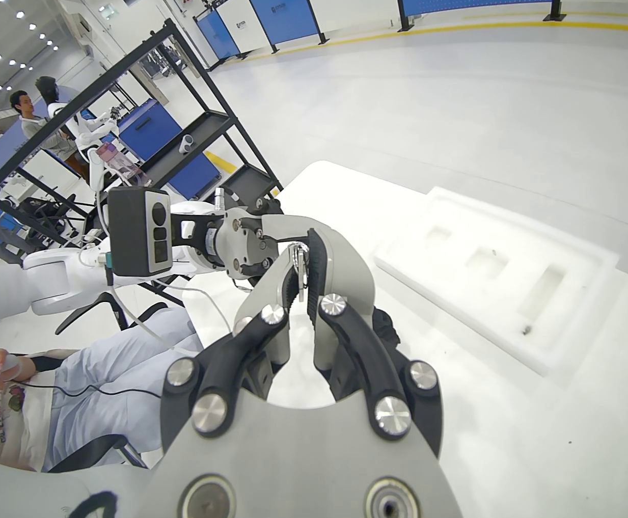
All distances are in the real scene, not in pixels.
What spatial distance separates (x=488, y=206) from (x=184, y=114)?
4.20 m

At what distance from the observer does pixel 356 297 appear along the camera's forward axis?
102 mm

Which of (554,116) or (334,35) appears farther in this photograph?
(334,35)

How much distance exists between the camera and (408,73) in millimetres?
1971

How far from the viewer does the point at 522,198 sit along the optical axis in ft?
3.42

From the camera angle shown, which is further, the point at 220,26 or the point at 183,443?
the point at 220,26

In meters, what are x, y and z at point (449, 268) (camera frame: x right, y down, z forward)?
(0.231, 0.016, 0.413)

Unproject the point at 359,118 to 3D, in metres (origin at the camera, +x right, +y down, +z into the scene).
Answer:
(0.361, -1.142, 1.886)

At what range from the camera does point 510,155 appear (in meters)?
1.17

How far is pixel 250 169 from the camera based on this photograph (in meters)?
1.34

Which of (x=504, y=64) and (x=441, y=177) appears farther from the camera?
(x=504, y=64)

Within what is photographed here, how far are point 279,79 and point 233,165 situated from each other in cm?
187.0

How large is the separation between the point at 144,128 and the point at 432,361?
217.3cm

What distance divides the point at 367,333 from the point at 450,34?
3225 millimetres

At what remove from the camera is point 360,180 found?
0.64 m

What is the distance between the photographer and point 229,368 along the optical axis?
71 mm

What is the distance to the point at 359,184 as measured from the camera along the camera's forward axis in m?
0.64
